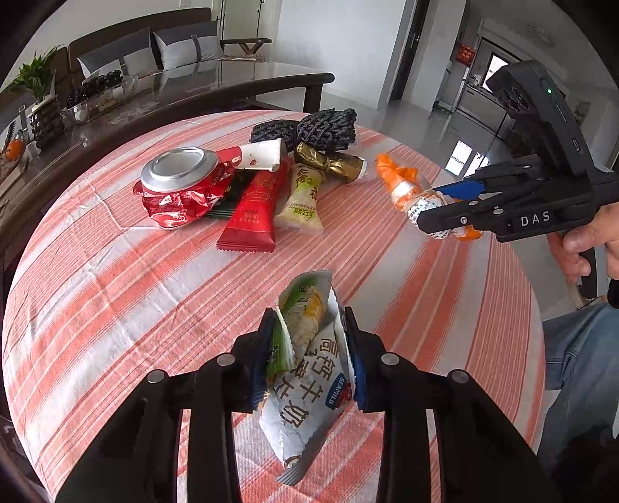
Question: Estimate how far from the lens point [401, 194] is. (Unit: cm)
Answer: I'd estimate 17.3cm.

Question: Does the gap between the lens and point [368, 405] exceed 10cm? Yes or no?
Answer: no

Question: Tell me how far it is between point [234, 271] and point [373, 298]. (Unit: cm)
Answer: Close to 10.5cm.

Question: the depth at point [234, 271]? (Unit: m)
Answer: About 0.168m.

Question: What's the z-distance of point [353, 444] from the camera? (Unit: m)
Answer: 0.105m from the camera.

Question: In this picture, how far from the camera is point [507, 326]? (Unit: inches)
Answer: Depth: 6.5in.

